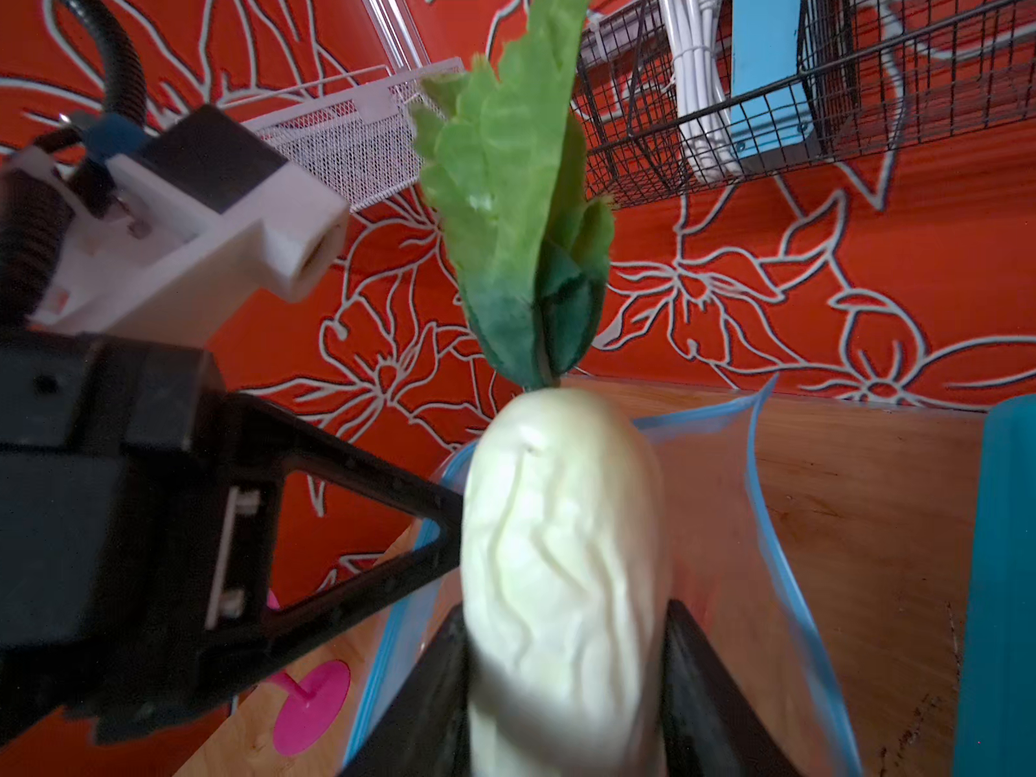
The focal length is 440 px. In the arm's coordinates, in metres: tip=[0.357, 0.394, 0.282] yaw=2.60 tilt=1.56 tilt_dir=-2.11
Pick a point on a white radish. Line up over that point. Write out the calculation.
White radish: pixel (563, 524)
Spot straight below the gripper: (562, 623)
Offset right in the picture ≈ 0.010 m
Offset up in the picture ≈ -0.002 m
Picture right, in the arm's axes = (cos(yaw), sin(yaw)) = (cos(2.60), sin(2.60)) = (-0.857, 0.516)
Picture up, in the arm's axes = (-sin(yaw), cos(yaw)) = (-0.516, -0.857)
Move = offset right × picture right + offset up × picture up = 0.010 × (-0.857, 0.516) + (-0.002) × (-0.516, -0.857) = (-0.008, 0.007) m
Target = tip + move = (0.357, 0.394) + (-0.008, 0.007) = (0.349, 0.401) m
Distance to move = √((-0.008)² + 0.007²) = 0.011 m
Already lined up (within 0.02 m)? 0.011 < 0.02, so yes
